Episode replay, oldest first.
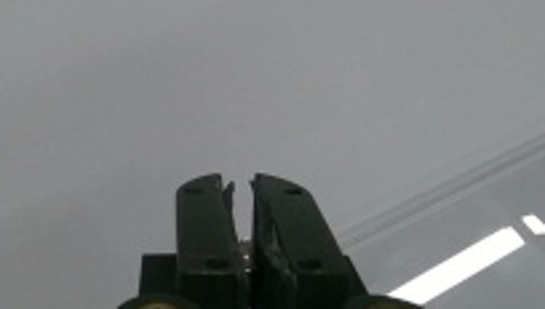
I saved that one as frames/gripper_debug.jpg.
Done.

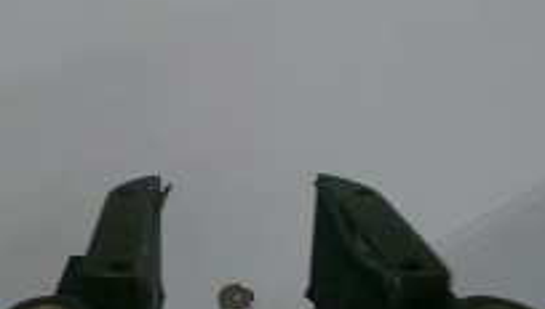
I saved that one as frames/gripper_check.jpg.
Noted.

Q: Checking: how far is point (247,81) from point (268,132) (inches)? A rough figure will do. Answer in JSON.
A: {"result_in": 1}
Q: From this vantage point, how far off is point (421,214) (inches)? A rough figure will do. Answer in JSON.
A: {"result_in": 8}
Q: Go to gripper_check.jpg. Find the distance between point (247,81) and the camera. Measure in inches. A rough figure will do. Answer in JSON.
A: {"result_in": 8}
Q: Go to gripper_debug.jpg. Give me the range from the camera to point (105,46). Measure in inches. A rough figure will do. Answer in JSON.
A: {"result_in": 8}
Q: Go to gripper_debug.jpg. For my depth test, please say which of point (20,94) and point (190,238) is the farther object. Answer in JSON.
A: {"result": "point (20,94)"}
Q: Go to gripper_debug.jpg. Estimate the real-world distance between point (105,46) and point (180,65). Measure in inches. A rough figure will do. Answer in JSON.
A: {"result_in": 1}
